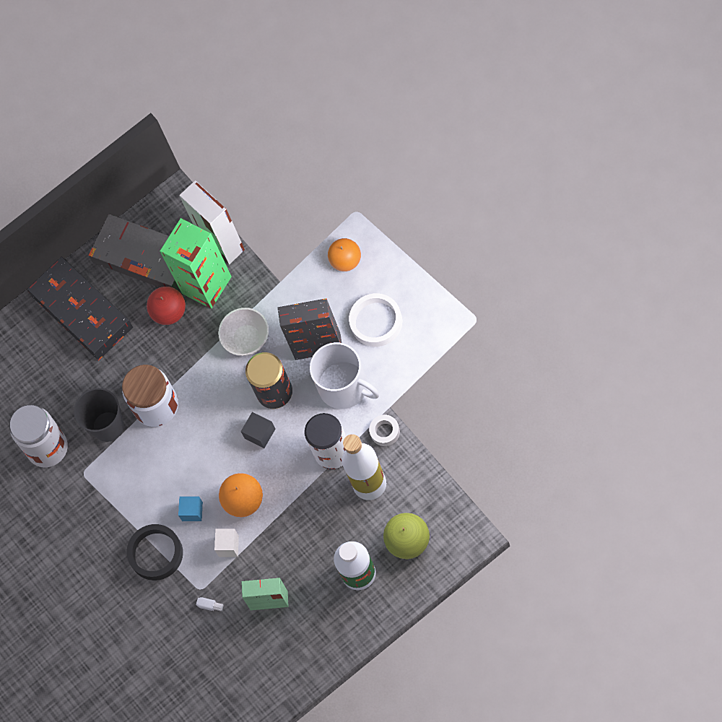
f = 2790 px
Find the distance between the mug at (340,376) and the camera. Roughly is fine.
Answer:
5.0m
What distance separates the cup at (99,414) from the camera? Roughly is fine.
Answer:
5.0m
does the point at (196,172) sit closer to the lens than the box at (132,252) does
Answer:
no
